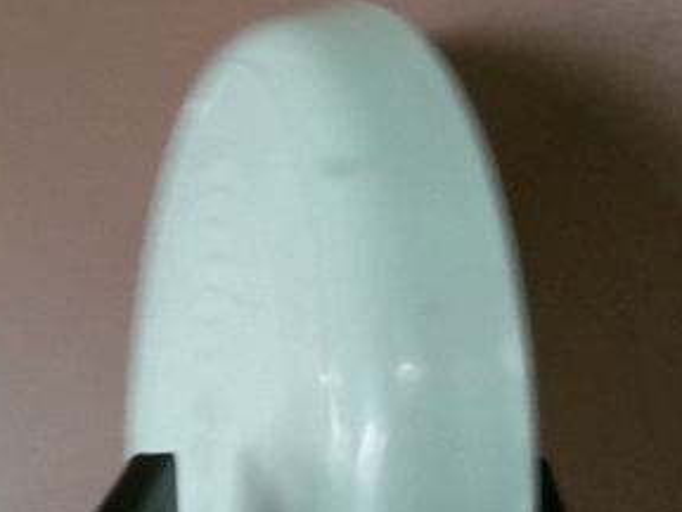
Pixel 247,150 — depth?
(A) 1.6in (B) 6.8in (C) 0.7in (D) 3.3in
B
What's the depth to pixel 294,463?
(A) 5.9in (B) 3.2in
A
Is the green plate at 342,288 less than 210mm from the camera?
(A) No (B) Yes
B
